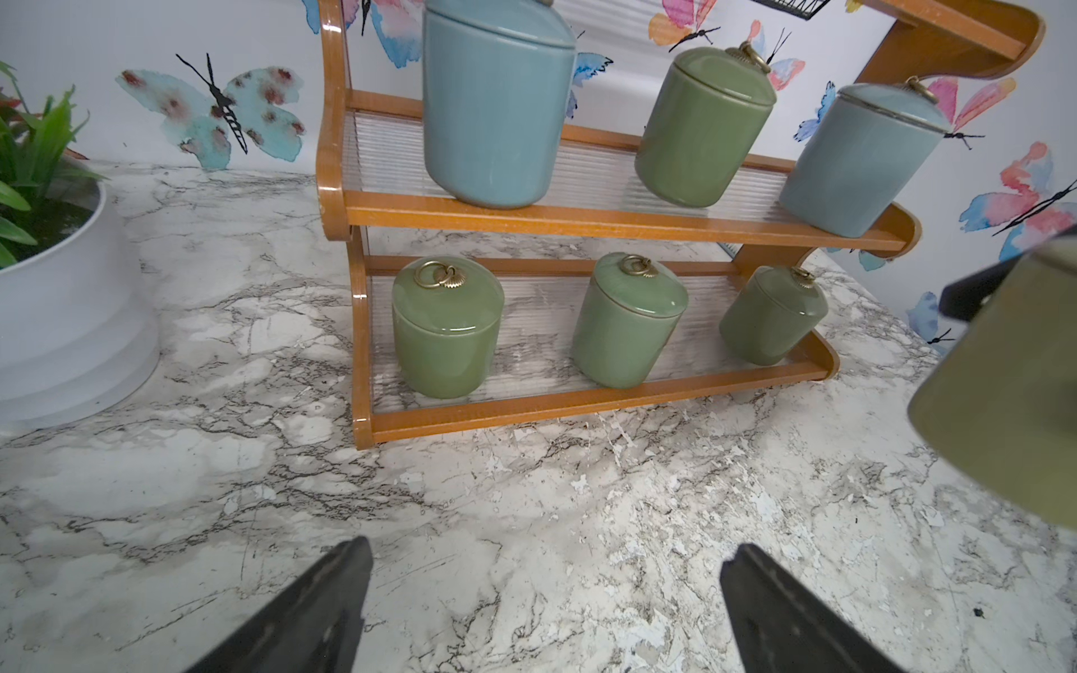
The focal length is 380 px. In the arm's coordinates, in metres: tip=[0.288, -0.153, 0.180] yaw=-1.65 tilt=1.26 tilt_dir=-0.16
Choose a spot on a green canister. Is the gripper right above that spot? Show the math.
Green canister: pixel (634, 307)
Where the gripper would land: (472, 658)
Error right in the image ≈ 0.084 m
Error up in the image ≈ 0.183 m
Image right, in the arm's axes = (cos(yaw), sin(yaw)) = (cos(-1.65), sin(-1.65)) = (-0.079, -0.997)
Image up, in the arm's axes = (-sin(yaw), cos(yaw)) = (0.997, -0.079)
Move = error right * image right + error up * image up = 0.084 * (-0.079, -0.997) + 0.183 * (0.997, -0.079) = (0.176, -0.098) m
Goal = tip + move = (0.288, -0.153) + (0.176, -0.098) = (0.464, -0.251) m
Distance to move = sqrt(0.176^2 + (-0.098)^2) = 0.201 m
Lined up (within 0.02 m)? 0.201 >= 0.02, so no
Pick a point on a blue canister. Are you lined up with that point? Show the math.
Blue canister: pixel (499, 47)
Where the gripper would land: (472, 658)
Error right in the image ≈ -0.035 m (as if seen from straight overhead; perspective puts the point's pixel right of the landing spot)
Error up in the image ≈ 0.166 m
Image right, in the arm's axes = (cos(yaw), sin(yaw)) = (cos(-1.65), sin(-1.65)) = (-0.079, -0.997)
Image up, in the arm's axes = (-sin(yaw), cos(yaw)) = (0.997, -0.079)
Move = error right * image right + error up * image up = -0.035 * (-0.079, -0.997) + 0.166 * (0.997, -0.079) = (0.168, 0.022) m
Goal = tip + move = (0.288, -0.153) + (0.168, 0.022) = (0.456, -0.131) m
Distance to move = sqrt(0.168^2 + 0.022^2) = 0.169 m
Lined up (within 0.02 m)? 0.169 >= 0.02, so no
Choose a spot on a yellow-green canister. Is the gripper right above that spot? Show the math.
Yellow-green canister: pixel (716, 101)
Where the gripper would land: (472, 658)
Error right in the image ≈ 0.098 m
Error up in the image ≈ 0.237 m
Image right, in the arm's axes = (cos(yaw), sin(yaw)) = (cos(-1.65), sin(-1.65)) = (-0.079, -0.997)
Image up, in the arm's axes = (-sin(yaw), cos(yaw)) = (0.997, -0.079)
Move = error right * image right + error up * image up = 0.098 * (-0.079, -0.997) + 0.237 * (0.997, -0.079) = (0.229, -0.116) m
Goal = tip + move = (0.288, -0.153) + (0.229, -0.116) = (0.517, -0.269) m
Distance to move = sqrt(0.229^2 + (-0.116)^2) = 0.257 m
Lined up (within 0.02 m)? 0.257 >= 0.02, so no
